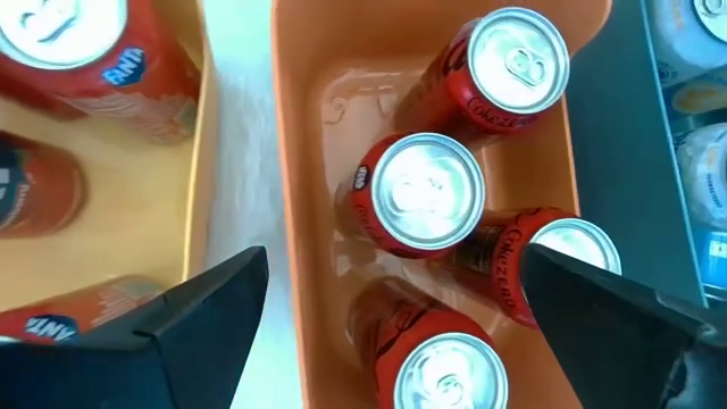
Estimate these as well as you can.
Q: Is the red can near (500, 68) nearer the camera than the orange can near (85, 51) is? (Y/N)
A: N
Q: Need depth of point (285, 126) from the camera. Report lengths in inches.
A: 6.8 in
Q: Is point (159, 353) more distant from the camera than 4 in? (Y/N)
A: N
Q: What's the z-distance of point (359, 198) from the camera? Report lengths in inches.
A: 6.9 in
